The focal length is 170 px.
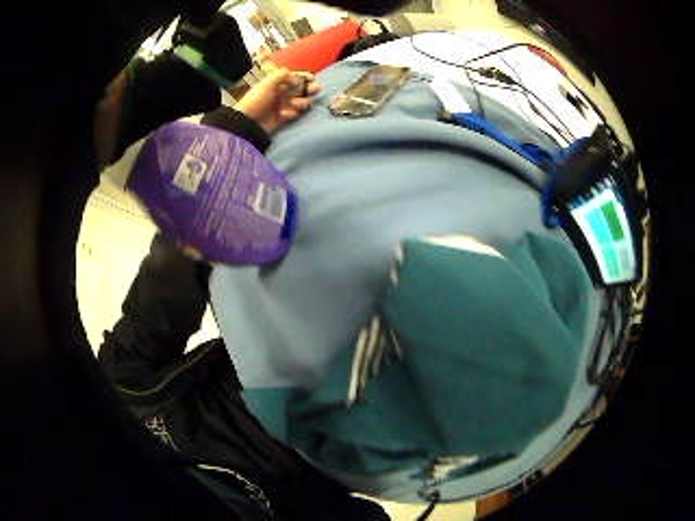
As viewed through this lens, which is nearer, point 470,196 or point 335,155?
point 470,196

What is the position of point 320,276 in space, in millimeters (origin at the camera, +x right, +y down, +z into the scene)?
(-28, 23, 139)

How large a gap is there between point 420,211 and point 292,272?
0.124m

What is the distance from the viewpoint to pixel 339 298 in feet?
0.432

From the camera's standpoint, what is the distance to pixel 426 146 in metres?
0.144

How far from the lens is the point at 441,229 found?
0.121m

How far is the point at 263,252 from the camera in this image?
0.439 ft

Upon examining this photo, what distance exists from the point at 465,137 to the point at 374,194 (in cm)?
10.7

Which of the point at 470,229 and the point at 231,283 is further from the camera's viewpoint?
the point at 231,283

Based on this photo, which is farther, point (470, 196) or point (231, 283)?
point (231, 283)

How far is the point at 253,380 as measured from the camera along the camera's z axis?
5.06 inches

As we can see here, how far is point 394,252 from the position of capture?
0.128 m

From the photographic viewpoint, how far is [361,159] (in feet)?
0.559

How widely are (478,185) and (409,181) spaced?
0.065 m

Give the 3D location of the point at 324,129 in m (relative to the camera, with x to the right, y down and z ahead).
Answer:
(-0.037, -0.157, 0.186)

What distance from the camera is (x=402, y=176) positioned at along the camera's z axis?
145 millimetres

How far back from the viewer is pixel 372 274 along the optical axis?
0.426ft

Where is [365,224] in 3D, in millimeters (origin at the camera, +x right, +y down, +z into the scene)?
(11, -21, 138)

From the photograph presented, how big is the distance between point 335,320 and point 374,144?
181 mm

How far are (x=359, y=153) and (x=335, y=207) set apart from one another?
7.5 cm

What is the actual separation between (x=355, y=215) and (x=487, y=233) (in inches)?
4.39
